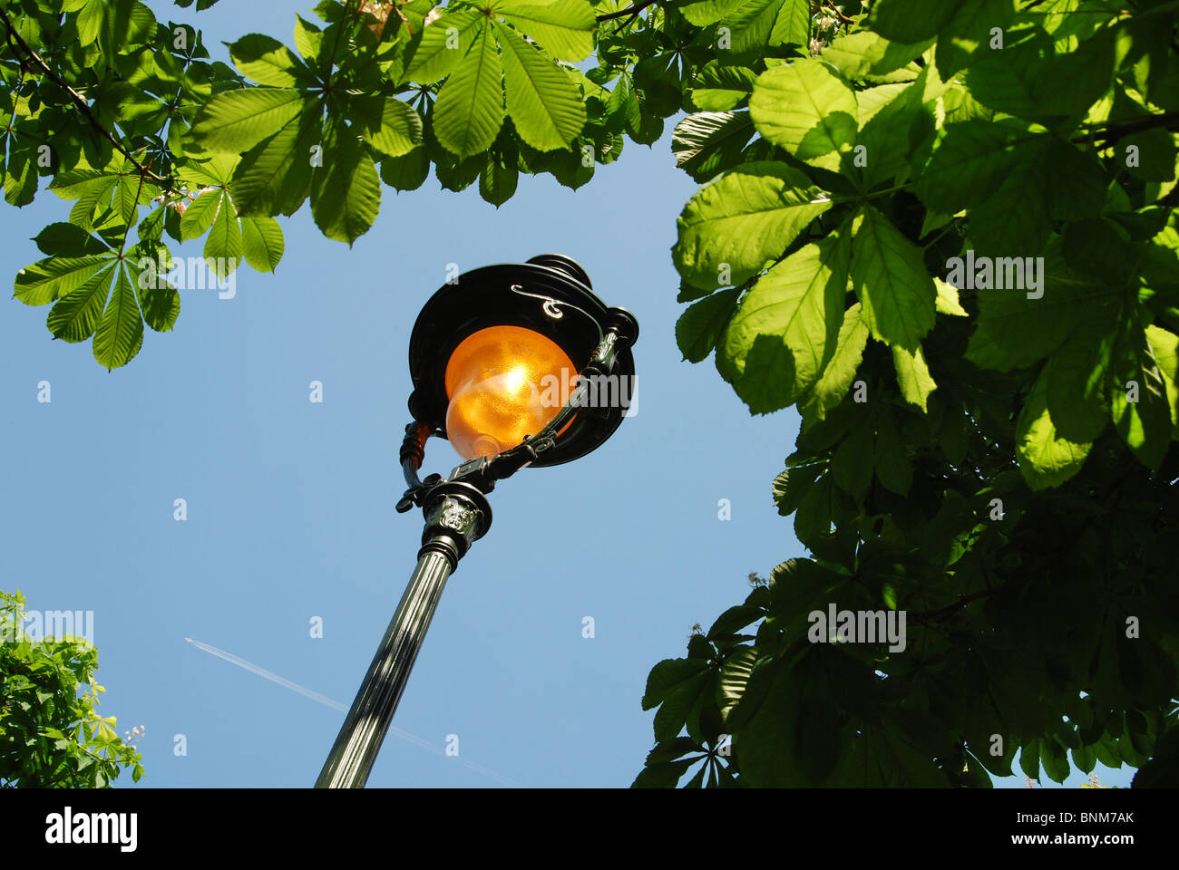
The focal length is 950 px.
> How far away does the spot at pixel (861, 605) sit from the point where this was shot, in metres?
The spot at pixel (861, 605) is at a depth of 1.555 metres.
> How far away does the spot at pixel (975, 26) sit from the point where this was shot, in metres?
The spot at pixel (975, 26) is at a depth of 1.023 metres.
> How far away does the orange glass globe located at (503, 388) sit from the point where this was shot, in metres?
The orange glass globe located at (503, 388) is at a depth of 2.223 metres.
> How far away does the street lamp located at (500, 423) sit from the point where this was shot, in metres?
The street lamp located at (500, 423) is at a depth of 2.203 metres.
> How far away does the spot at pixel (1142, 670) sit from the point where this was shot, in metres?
The spot at pixel (1142, 670) is at a depth of 1.575 metres.
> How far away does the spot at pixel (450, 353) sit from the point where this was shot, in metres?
The spot at pixel (450, 353) is at a depth of 2.361 metres.
